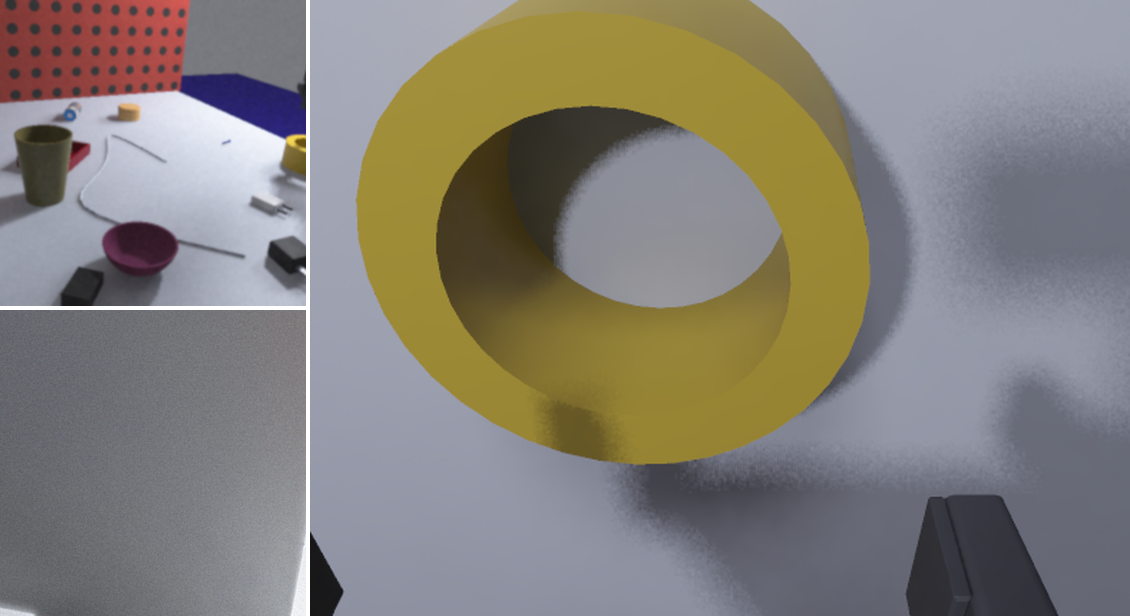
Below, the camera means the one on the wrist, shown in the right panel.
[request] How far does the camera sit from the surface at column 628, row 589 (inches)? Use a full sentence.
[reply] Seen from the camera, the surface at column 628, row 589 lies at a depth of 11.6in.
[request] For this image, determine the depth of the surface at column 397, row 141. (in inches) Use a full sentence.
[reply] The range from the camera to the surface at column 397, row 141 is 5.7in.
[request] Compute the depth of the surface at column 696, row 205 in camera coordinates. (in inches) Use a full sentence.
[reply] Relative to the camera, the surface at column 696, row 205 sits at a depth of 7.9in.
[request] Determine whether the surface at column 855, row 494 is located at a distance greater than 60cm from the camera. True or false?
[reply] False
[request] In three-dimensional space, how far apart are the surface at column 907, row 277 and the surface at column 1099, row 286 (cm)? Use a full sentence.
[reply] From the surface at column 907, row 277 to the surface at column 1099, row 286 it is 5.3cm.
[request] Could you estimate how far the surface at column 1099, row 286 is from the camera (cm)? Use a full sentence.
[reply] The camera is separated from the surface at column 1099, row 286 by 20.4cm.
